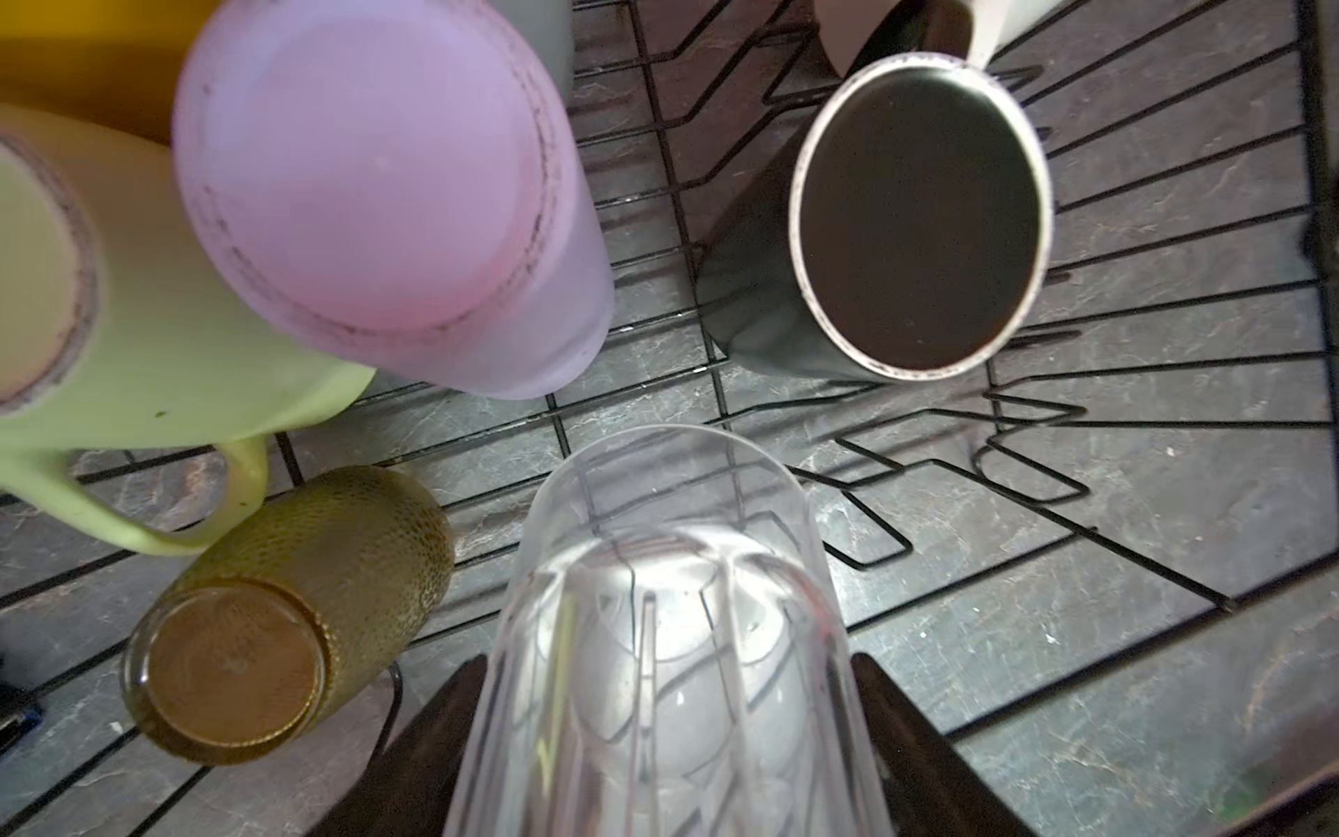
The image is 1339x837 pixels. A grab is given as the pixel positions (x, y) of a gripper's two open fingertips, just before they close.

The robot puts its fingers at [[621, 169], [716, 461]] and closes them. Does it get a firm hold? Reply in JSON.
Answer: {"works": false, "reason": "misses"}

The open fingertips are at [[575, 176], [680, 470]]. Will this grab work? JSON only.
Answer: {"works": false, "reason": "misses"}

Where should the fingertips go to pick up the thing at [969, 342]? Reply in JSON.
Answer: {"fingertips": [[812, 98], [847, 398]]}

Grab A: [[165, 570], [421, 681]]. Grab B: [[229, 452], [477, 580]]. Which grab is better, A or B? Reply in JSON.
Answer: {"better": "A", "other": "slips"}

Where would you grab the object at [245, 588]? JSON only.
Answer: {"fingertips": [[213, 497], [409, 688]]}

